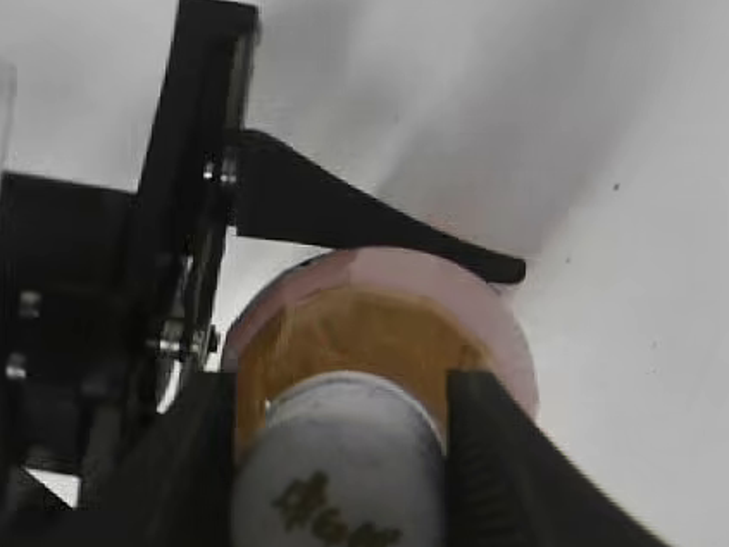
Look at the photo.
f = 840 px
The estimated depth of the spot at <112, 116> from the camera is 33.2 centimeters.
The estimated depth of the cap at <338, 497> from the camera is 10.3 centimeters.
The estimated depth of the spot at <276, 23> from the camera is 32.1 centimeters.
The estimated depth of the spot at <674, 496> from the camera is 32.7 centimeters.
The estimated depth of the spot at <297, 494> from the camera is 10.3 centimeters.
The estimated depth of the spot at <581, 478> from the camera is 9.0 centimeters.
